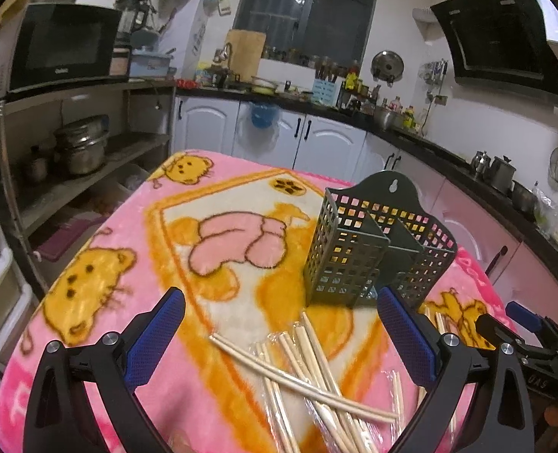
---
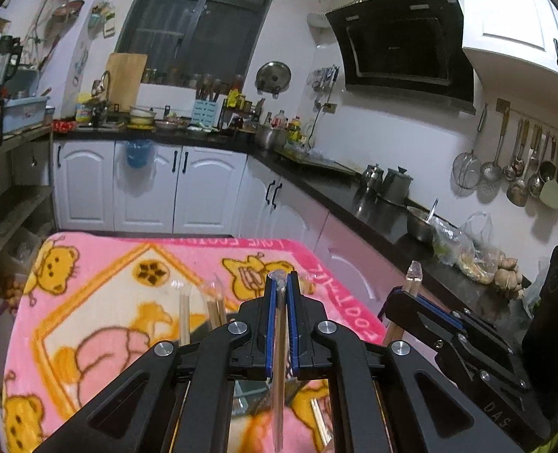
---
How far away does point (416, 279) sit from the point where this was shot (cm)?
roughly 11.1 cm
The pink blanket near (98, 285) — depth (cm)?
roughly 37.3 cm
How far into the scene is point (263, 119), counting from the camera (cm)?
roughly 181.2 cm
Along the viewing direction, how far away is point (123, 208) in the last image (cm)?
roughly 123.0 cm
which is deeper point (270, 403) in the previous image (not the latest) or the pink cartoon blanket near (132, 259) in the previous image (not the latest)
the pink cartoon blanket near (132, 259) in the previous image (not the latest)
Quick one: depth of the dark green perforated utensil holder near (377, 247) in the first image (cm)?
roughly 23.1 cm
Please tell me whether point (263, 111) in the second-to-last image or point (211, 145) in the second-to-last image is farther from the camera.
point (211, 145) in the second-to-last image
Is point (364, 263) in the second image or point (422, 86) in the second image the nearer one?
point (364, 263) in the second image
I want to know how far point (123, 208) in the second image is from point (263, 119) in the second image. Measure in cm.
roughly 127.5 cm
